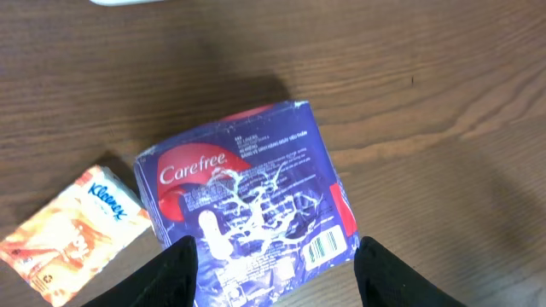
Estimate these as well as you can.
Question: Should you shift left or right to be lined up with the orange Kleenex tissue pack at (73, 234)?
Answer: Easy: left.

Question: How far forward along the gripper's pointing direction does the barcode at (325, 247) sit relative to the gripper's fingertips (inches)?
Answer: 2.5in ahead.

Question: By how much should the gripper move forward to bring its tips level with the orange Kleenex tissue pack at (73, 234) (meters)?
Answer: Still 0.058m.

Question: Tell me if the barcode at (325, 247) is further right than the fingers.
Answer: yes

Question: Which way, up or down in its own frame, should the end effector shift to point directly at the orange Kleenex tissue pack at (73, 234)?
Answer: Go down.

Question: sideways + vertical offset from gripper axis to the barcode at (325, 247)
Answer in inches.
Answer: Move 1.3in right and 2.4in down.

